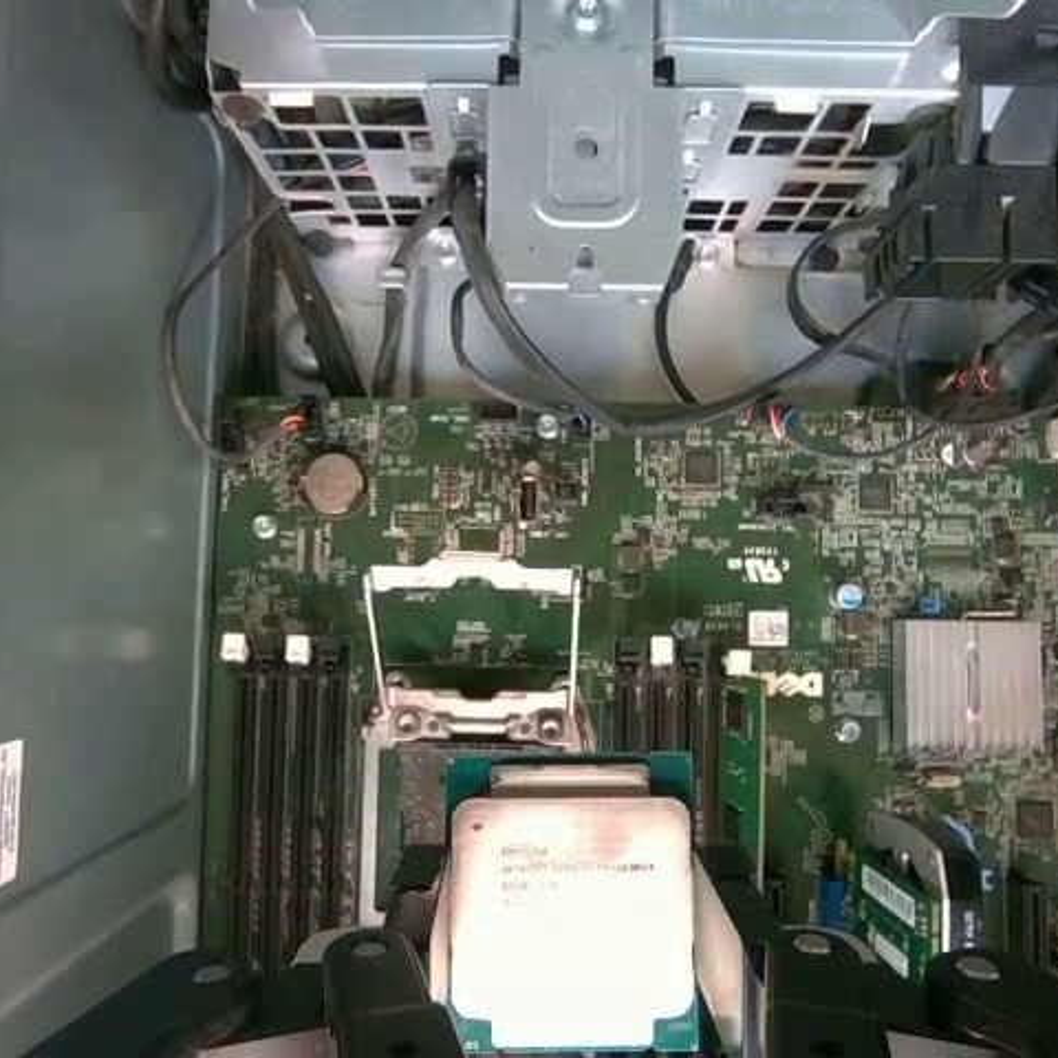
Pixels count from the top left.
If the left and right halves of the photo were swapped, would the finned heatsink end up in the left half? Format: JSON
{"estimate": "yes"}

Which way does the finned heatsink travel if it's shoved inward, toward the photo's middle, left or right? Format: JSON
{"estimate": "left"}

